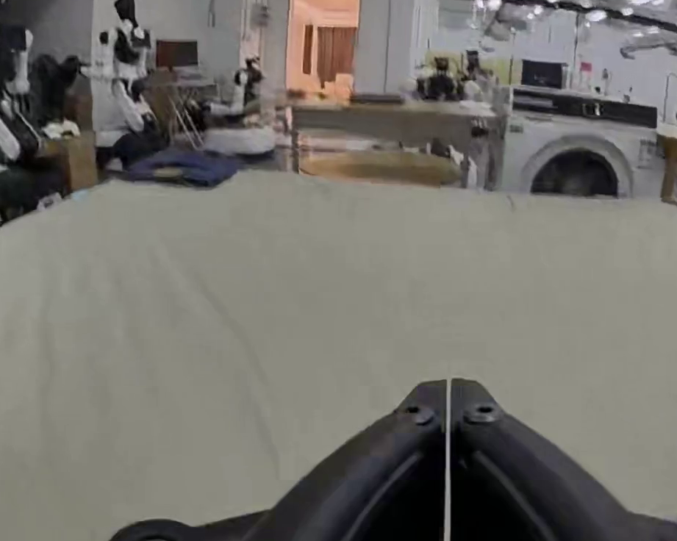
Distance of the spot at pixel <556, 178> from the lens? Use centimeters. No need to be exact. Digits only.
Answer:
134
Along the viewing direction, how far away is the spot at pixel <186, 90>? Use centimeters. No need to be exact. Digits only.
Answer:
427
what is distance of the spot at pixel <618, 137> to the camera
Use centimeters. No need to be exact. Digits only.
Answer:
118
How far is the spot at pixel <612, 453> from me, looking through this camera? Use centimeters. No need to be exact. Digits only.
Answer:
26
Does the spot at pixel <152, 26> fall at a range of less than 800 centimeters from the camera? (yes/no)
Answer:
Yes.
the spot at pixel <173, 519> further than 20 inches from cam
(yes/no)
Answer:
No.
